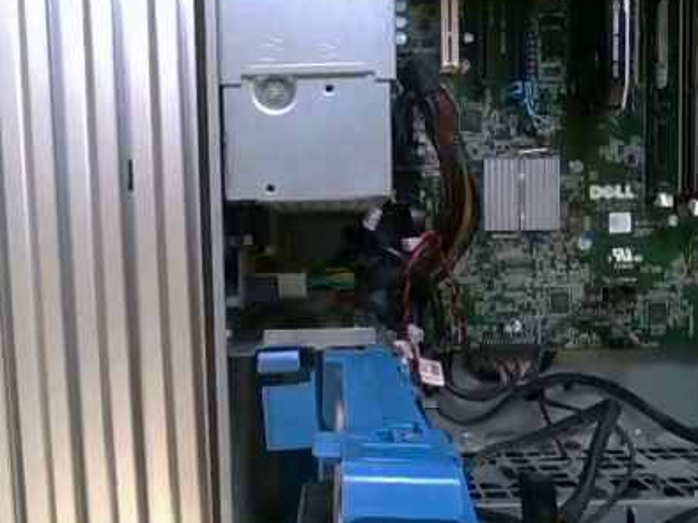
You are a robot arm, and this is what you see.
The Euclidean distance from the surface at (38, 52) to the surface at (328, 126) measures 0.257 m.
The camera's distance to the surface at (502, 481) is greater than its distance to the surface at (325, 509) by 0.251 m.
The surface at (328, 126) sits 0.271 m from the camera.
